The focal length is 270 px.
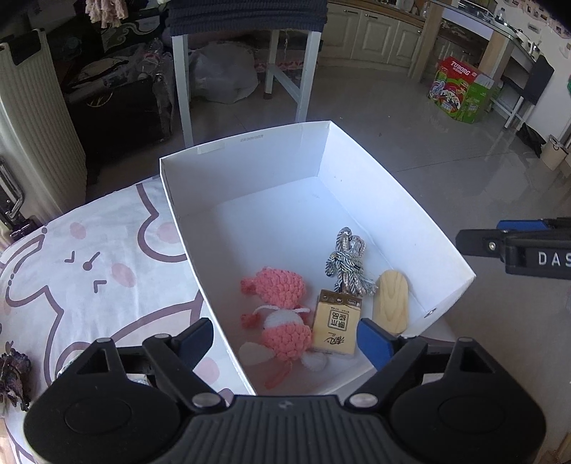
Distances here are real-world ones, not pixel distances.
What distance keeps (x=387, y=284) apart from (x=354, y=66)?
1515mm

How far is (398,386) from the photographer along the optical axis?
0.214 feet

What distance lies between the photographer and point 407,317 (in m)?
0.29

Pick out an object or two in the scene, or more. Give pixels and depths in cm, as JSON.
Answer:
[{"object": "white box", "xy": [399, 199], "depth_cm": 30.3}, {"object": "cartoon-print bedsheet", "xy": [89, 268], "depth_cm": 31.1}]

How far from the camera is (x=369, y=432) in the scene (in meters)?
0.05

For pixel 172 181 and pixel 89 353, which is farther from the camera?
pixel 172 181

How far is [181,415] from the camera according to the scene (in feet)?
0.18

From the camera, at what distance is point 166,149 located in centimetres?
70.6

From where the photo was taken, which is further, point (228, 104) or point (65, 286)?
point (228, 104)

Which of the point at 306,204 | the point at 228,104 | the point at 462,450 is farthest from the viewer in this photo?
the point at 228,104

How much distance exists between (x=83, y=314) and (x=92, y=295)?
0.03m

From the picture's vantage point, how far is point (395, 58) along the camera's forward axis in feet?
4.04

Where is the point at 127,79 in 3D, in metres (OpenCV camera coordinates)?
(-0.456, -0.517, 0.541)

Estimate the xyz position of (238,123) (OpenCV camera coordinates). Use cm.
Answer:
(-15.5, -46.1, 82.1)

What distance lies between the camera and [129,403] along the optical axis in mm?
51

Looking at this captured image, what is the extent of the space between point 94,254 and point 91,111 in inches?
21.13

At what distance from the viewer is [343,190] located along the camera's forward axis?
391mm

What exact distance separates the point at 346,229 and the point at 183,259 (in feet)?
0.72
